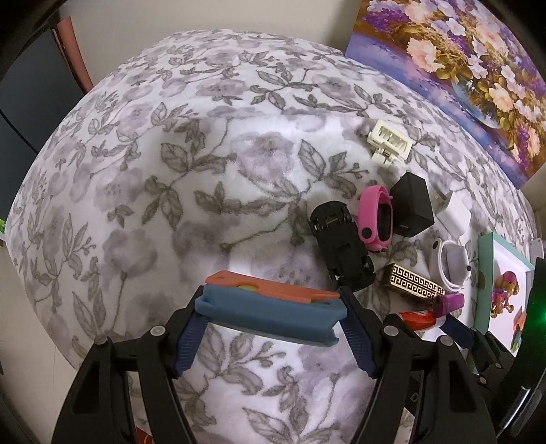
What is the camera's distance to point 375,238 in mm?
142

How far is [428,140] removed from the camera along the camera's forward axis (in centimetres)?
22.2

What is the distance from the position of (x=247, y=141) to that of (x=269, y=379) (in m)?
0.22

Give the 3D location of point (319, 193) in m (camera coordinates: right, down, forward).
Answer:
(0.044, -0.038, 0.189)

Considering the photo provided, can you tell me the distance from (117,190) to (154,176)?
0.05 meters

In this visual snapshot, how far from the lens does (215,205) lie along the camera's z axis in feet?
0.59

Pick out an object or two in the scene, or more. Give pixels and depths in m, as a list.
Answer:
- floral cloth (170, 170): 0.187 m

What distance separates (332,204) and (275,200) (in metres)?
0.05

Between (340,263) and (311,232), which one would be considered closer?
(340,263)

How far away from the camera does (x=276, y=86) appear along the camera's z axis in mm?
238

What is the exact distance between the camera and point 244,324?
3.28 inches

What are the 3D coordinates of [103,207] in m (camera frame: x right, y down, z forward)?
(-0.182, -0.030, 0.171)

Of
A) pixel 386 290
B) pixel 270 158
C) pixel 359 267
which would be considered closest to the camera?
pixel 359 267

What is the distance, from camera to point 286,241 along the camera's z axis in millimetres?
173

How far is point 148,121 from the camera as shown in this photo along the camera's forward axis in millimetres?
209

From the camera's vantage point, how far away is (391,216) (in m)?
0.17

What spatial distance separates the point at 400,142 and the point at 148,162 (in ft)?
0.93

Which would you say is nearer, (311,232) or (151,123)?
(311,232)
